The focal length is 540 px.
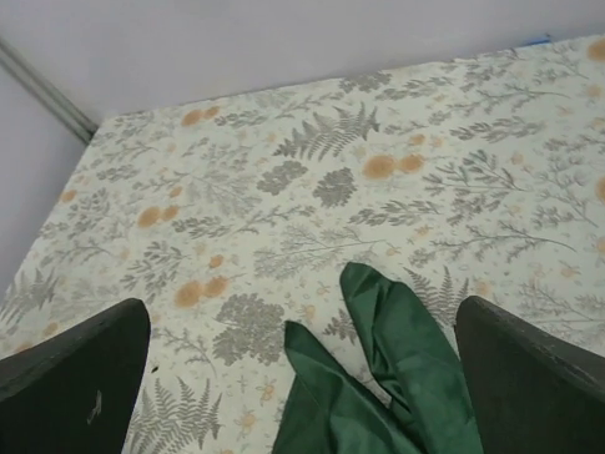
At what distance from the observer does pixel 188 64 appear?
86.4cm

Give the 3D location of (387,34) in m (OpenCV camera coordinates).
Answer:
(0.114, -0.258, 0.729)

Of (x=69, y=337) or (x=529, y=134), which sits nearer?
(x=69, y=337)

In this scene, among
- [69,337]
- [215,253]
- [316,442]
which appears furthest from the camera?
[215,253]

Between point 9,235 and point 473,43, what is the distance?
80.4 centimetres

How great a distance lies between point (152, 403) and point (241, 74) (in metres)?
0.51

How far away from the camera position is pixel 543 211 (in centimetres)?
54.1

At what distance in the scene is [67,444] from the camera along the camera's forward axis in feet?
0.32

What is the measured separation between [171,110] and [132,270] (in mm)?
332

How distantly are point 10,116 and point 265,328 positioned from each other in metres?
0.65

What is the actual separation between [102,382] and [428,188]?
0.54 meters

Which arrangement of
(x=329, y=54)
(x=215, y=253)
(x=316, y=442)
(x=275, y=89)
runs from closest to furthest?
(x=316, y=442), (x=215, y=253), (x=329, y=54), (x=275, y=89)

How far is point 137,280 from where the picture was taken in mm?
739

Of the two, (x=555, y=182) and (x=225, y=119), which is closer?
(x=555, y=182)

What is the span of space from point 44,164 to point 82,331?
992 mm

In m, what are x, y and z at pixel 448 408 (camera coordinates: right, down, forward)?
(0.118, 0.147, 0.431)

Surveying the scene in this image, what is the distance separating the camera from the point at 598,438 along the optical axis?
0.251 feet

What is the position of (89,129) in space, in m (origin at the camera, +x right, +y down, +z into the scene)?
(-0.418, -0.192, 1.062)

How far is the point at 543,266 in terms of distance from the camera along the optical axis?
50.8 cm

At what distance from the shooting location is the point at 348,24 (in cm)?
72.8

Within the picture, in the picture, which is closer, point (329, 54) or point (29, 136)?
point (329, 54)

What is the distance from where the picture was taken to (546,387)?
93 millimetres

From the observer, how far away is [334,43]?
0.76 metres
